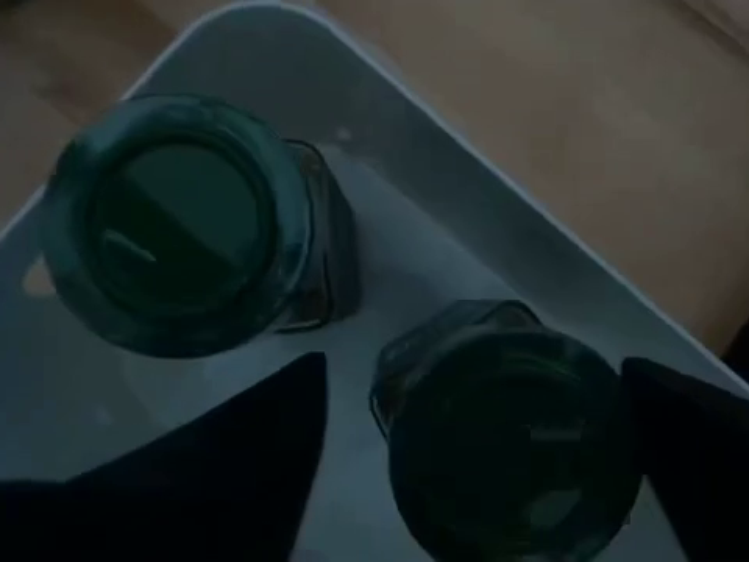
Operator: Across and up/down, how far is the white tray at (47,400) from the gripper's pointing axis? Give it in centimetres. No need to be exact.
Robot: Left 15 cm, then down 5 cm
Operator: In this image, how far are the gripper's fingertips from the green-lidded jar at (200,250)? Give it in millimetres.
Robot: 61 mm
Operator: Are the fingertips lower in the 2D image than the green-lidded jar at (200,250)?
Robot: Yes
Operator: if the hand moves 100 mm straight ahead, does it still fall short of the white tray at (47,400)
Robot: No
